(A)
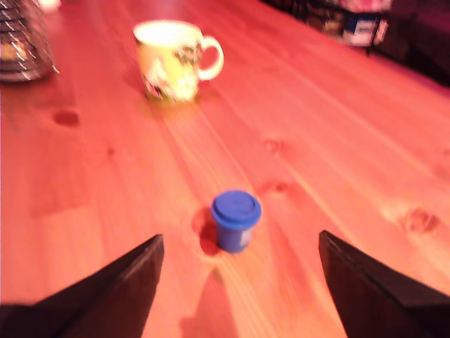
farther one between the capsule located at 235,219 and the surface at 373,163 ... surface at 373,163
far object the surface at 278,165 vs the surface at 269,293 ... surface at 278,165
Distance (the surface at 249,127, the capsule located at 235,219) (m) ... 0.19
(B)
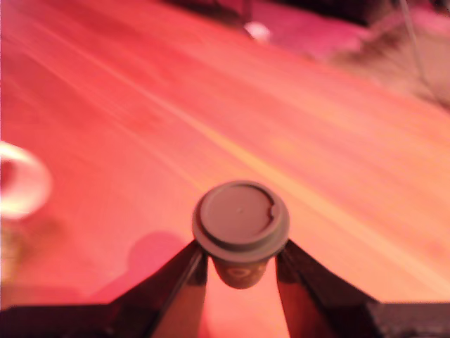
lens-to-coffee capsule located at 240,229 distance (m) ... 0.10
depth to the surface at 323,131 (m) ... 0.29
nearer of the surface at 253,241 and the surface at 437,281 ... surface at 253,241
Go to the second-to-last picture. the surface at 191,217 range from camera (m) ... 0.27
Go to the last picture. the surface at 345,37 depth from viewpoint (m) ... 2.13
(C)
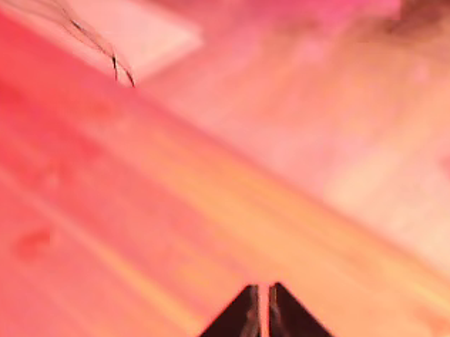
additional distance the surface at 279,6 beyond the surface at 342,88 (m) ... 0.38
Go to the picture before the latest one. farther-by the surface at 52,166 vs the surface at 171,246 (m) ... 0.05
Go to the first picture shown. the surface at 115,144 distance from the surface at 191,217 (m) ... 0.13
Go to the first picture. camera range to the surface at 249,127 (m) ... 0.38
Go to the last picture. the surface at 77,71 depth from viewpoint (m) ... 0.72
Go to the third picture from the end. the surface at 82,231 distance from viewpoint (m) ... 0.25
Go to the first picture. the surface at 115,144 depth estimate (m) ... 0.34
